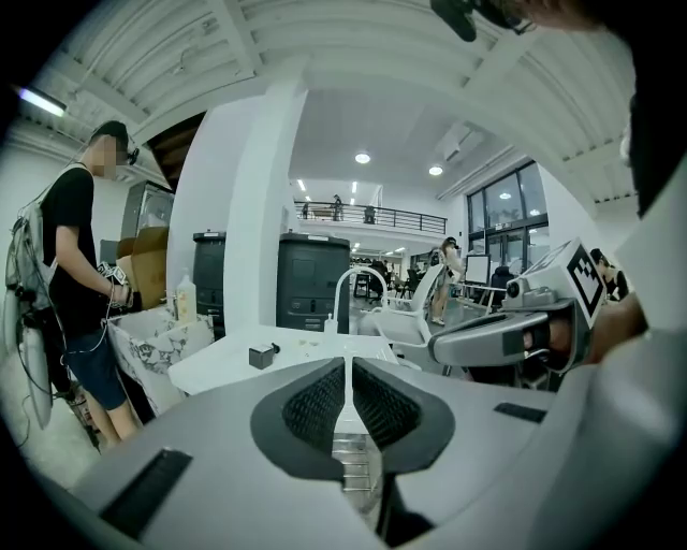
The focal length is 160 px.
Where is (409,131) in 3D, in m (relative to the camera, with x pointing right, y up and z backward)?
(1.806, 4.106, -3.504)

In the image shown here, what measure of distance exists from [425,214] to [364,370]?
7.400m

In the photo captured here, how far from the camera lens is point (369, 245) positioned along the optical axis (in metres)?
6.276

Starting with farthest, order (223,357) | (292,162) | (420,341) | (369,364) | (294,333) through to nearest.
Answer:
(292,162) > (420,341) > (294,333) > (223,357) > (369,364)

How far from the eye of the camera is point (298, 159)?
16.129ft

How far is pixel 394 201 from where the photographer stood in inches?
238.04

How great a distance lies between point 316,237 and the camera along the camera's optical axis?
40.37 inches

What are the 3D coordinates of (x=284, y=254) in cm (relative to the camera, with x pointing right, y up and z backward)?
(-40.5, 15.2, -104.6)

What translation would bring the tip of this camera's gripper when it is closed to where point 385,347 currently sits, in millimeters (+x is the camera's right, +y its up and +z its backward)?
(168, -255, -554)

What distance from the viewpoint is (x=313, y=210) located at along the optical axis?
5.956 m

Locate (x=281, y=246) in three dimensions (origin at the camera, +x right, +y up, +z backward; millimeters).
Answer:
(-429, 204, -1044)

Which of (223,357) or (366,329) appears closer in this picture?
(223,357)

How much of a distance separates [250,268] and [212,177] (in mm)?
1123

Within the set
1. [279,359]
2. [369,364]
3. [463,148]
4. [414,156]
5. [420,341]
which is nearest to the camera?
[369,364]

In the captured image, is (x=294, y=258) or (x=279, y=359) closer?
(x=279, y=359)

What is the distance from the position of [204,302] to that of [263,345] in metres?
0.931

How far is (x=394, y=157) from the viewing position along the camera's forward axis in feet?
15.348

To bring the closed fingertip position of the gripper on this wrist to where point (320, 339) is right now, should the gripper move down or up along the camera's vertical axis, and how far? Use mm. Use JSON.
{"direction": "down", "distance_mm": 239}

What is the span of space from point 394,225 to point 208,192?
610.6 cm

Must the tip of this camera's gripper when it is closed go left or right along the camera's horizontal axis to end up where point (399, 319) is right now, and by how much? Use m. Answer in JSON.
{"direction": "right", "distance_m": 0.386}

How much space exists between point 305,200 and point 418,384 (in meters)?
6.872

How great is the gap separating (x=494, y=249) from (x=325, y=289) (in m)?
5.956

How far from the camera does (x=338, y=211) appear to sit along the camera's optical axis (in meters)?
6.085

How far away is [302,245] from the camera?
106.3 cm

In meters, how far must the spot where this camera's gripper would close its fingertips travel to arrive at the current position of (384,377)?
0.035

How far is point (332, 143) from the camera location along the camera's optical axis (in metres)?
4.222
